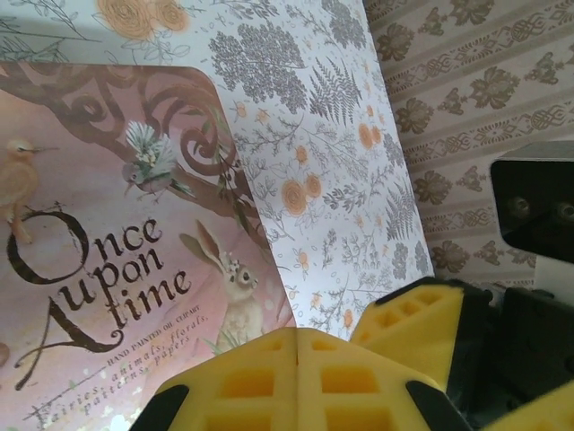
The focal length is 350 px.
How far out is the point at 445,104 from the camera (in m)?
0.621

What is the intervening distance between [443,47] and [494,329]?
0.588 metres

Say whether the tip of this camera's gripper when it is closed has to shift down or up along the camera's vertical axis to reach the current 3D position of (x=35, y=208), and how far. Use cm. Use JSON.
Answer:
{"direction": "up", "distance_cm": 3.7}

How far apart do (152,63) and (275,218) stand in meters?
0.173

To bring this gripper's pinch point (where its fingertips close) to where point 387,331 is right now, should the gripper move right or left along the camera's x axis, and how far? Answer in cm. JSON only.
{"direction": "right", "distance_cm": 3.8}

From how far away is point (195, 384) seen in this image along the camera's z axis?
0.064 meters

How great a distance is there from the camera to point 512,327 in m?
0.151

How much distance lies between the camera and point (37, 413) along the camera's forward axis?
4.65 inches

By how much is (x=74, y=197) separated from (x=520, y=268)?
689 mm

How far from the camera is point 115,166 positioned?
15.2cm

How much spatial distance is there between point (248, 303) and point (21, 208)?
4.50 inches

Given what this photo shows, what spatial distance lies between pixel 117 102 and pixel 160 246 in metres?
0.068

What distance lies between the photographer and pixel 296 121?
0.404 meters

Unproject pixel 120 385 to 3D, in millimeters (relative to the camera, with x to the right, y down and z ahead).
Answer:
(-68, 68, 139)

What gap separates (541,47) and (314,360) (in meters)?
0.654

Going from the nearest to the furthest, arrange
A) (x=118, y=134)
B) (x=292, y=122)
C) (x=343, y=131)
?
(x=118, y=134) → (x=292, y=122) → (x=343, y=131)

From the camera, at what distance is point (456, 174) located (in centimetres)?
63.6

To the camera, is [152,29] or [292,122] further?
[292,122]

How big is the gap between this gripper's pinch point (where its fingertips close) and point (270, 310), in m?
0.116

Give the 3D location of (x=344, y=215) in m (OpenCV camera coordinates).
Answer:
(0.071, -0.001, 0.452)

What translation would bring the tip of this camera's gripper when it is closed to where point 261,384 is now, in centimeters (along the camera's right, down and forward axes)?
(-0.8, 0.0, -2.2)

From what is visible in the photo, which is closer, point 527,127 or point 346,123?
point 346,123

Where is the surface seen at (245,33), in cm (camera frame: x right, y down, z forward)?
(-4.7, -19.0, 36.1)

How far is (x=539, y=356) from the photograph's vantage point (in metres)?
0.140

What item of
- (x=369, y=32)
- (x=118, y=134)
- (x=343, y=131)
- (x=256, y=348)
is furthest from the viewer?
(x=369, y=32)

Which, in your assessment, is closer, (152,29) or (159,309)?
(159,309)

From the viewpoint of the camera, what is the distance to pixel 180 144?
0.179 m
